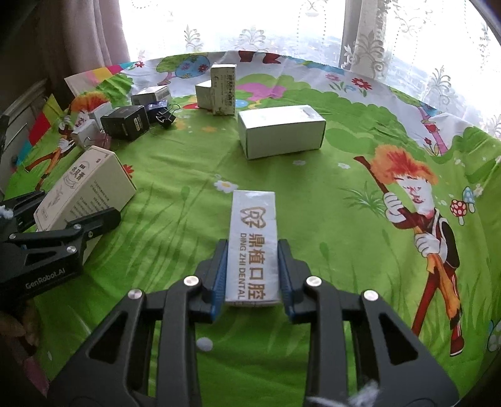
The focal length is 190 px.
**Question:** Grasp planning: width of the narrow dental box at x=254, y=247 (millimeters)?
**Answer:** about 30 mm

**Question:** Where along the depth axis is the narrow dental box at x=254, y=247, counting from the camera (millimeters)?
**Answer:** about 112 mm

